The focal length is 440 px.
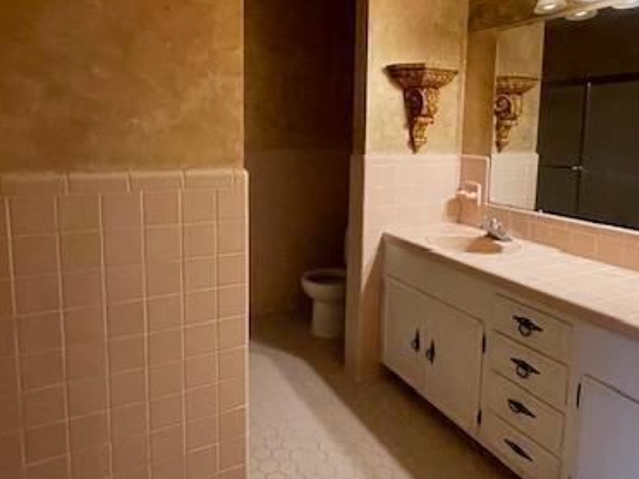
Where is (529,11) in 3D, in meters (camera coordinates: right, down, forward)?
(0.97, -1.06, 1.91)

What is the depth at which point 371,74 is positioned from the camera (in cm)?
206

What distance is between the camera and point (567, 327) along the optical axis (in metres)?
1.44

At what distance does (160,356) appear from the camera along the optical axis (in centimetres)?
136

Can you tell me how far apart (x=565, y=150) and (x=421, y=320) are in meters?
1.03

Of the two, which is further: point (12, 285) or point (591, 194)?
point (591, 194)

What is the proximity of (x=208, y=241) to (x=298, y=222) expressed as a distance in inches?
75.2

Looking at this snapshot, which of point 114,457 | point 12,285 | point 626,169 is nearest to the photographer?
point 12,285

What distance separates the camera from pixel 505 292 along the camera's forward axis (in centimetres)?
165

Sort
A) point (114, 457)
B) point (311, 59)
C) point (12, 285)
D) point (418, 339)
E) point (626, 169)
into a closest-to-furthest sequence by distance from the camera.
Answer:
point (12, 285) → point (114, 457) → point (626, 169) → point (418, 339) → point (311, 59)

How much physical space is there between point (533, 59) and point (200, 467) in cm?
220

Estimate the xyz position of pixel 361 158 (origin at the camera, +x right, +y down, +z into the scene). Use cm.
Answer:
(21, -42, 217)

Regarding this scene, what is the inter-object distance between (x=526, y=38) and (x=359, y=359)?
1.84 meters

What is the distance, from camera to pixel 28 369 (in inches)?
47.9

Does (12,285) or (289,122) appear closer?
(12,285)

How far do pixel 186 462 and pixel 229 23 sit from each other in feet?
4.45

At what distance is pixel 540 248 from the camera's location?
2007 mm

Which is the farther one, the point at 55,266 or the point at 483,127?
the point at 483,127

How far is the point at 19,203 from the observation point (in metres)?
1.11

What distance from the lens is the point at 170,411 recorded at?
4.65 ft

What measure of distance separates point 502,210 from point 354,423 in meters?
1.23

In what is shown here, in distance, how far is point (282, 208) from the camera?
3165 mm

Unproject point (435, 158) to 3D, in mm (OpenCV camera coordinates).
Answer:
(620, -447, 2316)
